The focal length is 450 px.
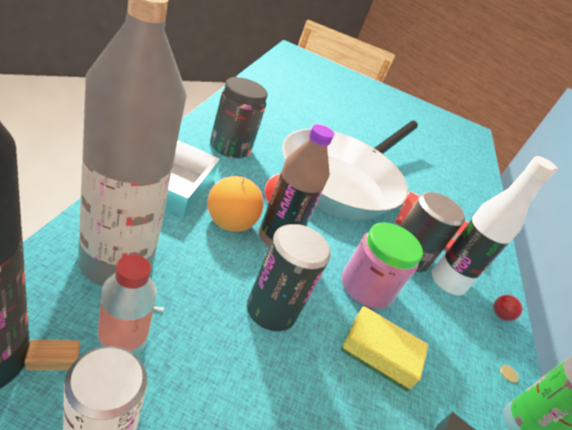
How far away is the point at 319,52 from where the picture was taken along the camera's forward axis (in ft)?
6.780

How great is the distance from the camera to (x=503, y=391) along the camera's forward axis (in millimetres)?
584

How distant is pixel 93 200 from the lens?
1.432ft

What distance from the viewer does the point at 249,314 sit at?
537 mm

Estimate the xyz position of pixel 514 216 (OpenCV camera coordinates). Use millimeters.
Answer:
(307, 2, 615)

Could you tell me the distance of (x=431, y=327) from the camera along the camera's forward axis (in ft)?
2.073

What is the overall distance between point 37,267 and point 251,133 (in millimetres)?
404

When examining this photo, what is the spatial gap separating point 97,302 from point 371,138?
74.0cm

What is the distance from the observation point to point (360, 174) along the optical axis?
0.890m

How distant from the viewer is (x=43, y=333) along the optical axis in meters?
0.441

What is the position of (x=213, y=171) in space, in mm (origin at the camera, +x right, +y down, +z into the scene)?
(-113, -69, 698)

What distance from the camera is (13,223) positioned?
0.305 metres

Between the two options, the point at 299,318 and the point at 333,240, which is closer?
the point at 299,318

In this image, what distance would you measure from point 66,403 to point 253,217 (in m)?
0.368

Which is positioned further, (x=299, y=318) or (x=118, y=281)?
(x=299, y=318)

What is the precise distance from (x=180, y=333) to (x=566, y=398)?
41.9 centimetres

